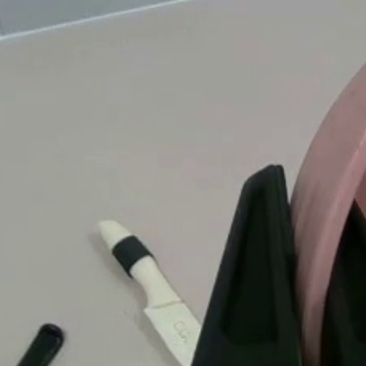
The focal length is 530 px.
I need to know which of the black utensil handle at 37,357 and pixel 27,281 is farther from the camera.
Pixel 27,281
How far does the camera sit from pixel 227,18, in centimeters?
77.1 cm
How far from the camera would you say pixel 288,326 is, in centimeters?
7.8 cm
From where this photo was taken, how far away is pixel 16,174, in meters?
0.533 m
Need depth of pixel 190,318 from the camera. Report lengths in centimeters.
37.6 cm
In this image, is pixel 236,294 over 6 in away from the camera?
No
